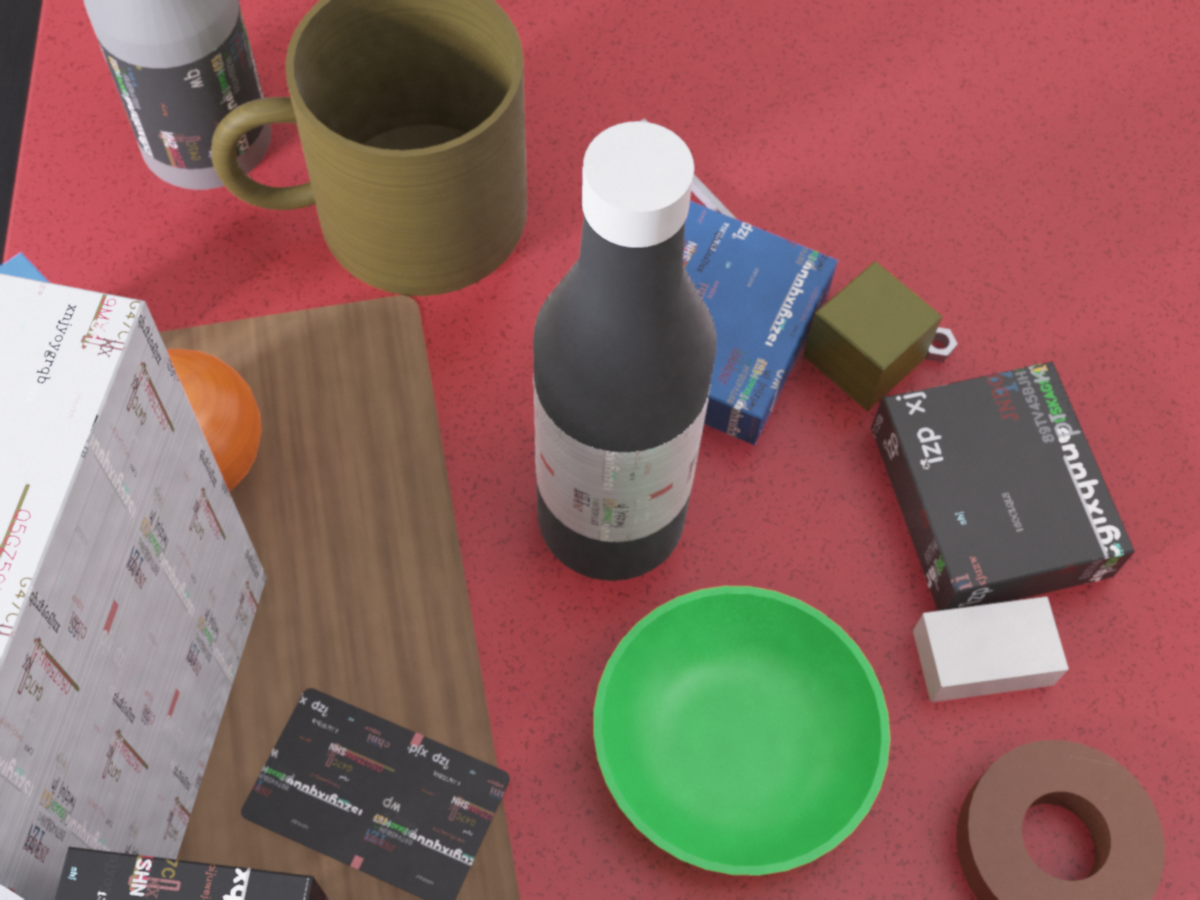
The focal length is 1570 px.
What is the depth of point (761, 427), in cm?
64.5
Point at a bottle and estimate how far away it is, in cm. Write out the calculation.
Position in the image: (623, 365)
Edge pixels: (533, 351), (715, 351)
Apparent size = 715 - 533 = 182 px
True size: about 5.8 cm
Depth = focal length * true size / apparent size = 1570 * 5.8 / 182 = 50.0 cm
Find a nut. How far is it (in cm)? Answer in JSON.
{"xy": [947, 341], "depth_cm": 67.2}
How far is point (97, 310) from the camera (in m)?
0.432
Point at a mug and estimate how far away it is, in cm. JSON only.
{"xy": [401, 103], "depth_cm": 70.0}
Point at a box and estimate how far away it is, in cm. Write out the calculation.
Position in the image: (999, 488)
Edge pixels: (962, 380), (1040, 593)
Apparent size = sqrt((1040 - 962)^2 + (593 - 380)^2) = 227 px
True size: about 9.0 cm
Depth = focal length * true size / apparent size = 1570 * 9.0 / 227 = 62.2 cm
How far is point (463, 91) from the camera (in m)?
0.688
